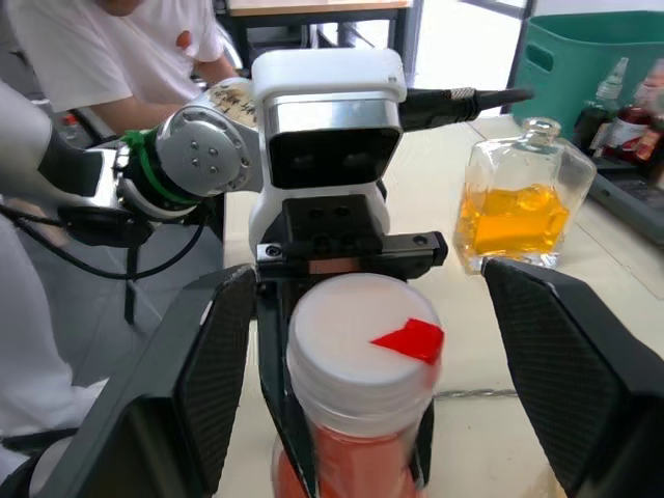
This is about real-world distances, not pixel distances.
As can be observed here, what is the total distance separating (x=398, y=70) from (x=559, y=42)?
0.546 metres

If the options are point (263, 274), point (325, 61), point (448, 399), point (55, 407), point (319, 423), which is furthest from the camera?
point (55, 407)

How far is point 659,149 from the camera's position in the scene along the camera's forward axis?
47.4 cm

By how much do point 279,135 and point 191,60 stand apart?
956 mm

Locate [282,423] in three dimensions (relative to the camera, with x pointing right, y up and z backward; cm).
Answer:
(-1.3, -5.1, -11.6)

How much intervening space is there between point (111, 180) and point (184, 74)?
737 mm

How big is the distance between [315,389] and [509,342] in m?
0.044

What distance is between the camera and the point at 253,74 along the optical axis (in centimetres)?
12.1

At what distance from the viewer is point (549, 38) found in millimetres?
550

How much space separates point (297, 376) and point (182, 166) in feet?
0.641

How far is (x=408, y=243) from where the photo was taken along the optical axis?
155mm

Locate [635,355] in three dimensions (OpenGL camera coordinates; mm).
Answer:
(47, -17, -61)

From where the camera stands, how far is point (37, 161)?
0.271 meters

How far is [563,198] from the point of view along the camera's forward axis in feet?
1.124

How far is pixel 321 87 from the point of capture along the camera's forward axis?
11.6 centimetres

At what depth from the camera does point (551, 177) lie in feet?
1.105

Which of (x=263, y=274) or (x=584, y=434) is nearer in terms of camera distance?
(x=584, y=434)

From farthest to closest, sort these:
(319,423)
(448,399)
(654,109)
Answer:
(654,109), (448,399), (319,423)

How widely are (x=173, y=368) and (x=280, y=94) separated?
83 millimetres

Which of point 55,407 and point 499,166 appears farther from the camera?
point 55,407

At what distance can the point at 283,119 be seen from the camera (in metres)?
0.115

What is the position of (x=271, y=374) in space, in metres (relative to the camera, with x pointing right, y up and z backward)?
(-0.018, -0.040, -0.128)
